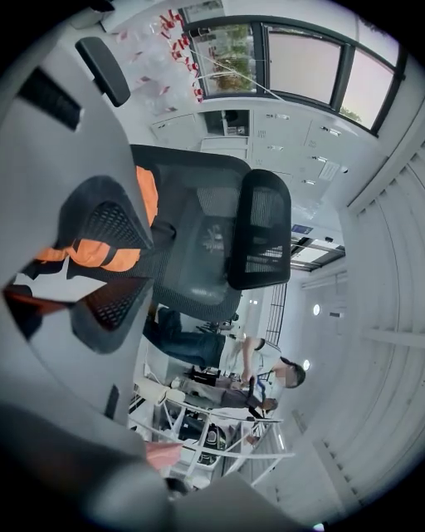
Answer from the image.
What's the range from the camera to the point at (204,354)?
841 millimeters
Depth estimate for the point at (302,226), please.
2270 millimeters
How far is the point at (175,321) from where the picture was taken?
1030 millimeters
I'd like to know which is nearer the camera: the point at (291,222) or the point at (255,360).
The point at (255,360)
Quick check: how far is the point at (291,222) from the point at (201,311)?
2768 millimeters
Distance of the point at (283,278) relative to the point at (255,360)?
859 millimeters
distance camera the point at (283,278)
271 millimeters
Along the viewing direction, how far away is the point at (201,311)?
299 millimeters
